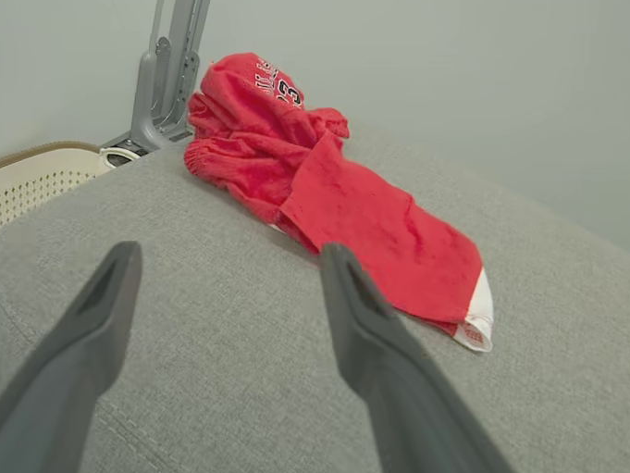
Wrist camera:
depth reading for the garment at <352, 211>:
311 mm
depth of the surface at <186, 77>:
945 mm
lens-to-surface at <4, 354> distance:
207 mm
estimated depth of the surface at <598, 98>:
766 mm
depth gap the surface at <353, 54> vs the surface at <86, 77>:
167 mm
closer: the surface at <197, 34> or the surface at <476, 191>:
the surface at <476, 191>
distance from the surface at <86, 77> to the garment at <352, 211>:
598 mm
